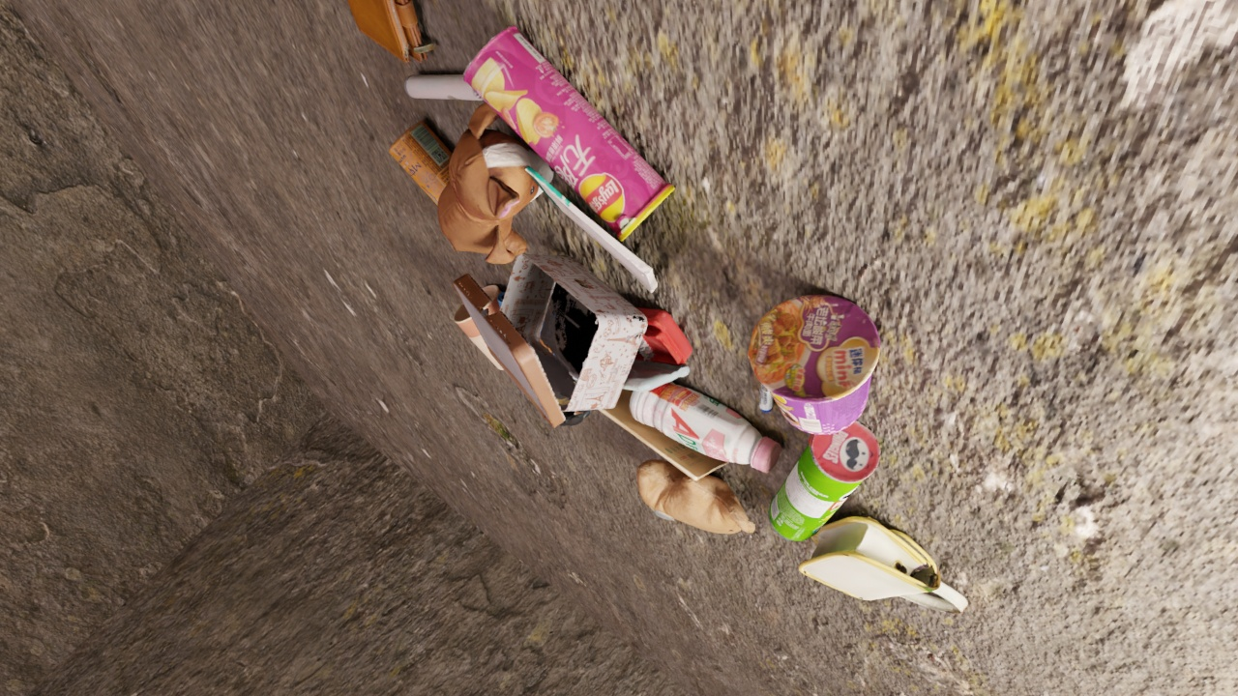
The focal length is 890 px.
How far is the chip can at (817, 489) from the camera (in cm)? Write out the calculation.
Edges: (867, 428), (774, 528)
Physical size across the line of sight ≈ 15.6 cm
Size in the image = √((867 − 774)² + (528 − 428)²) = 137 px
Distance from the camera = focal length × physical size / size in the image = 890 × 15.6 / 137 = 101.3 cm
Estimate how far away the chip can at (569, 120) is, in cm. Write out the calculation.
Edges: (482, 47), (648, 215)
Physical size across the line of sight ≈ 22.0 cm
Size in the image = √((648 − 482)² + (215 − 47)²) = 236 px
Distance from the camera = focal length × physical size / size in the image = 890 × 22.0 / 236 = 83.0 cm
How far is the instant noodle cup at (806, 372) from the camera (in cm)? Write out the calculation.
Edges: (816, 294), (816, 434)
Physical size across the line of sight ≈ 12.8 cm
Size in the image = 434 − 294 = 140 px
Distance from the camera = focal length × physical size / size in the image = 890 × 12.8 / 140 = 81.4 cm
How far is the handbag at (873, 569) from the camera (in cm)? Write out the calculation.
Edges: (813, 536), (967, 606)
Physical size across the line of sight ≈ 20.7 cm
Size in the image = √((967 − 813)² + (606 − 536)²) = 169 px
Distance from the camera = focal length × physical size / size in the image = 890 × 20.7 / 169 = 109.0 cm
